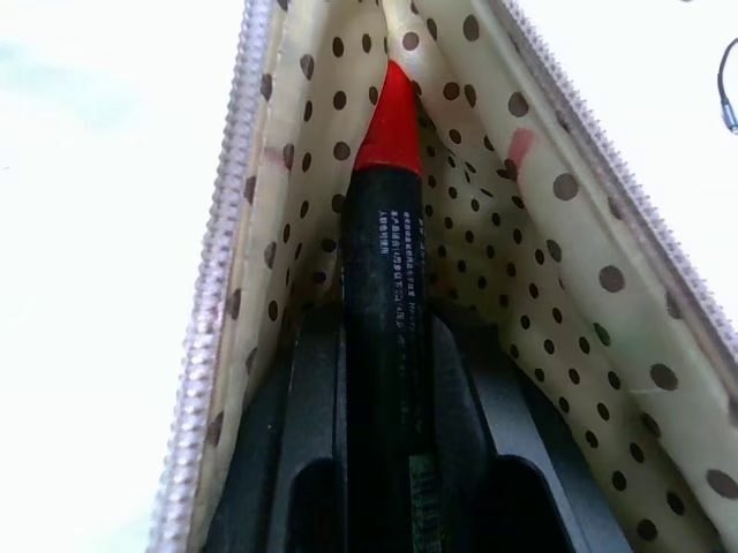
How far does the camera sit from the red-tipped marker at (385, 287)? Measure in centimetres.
8.4 cm
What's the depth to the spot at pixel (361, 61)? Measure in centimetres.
9.2 cm
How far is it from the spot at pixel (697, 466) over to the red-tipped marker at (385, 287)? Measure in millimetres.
53 mm
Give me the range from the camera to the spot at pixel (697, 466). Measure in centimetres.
6.2 cm
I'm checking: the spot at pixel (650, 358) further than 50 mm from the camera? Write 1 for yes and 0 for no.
1
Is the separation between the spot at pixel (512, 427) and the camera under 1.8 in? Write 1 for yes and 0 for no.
0
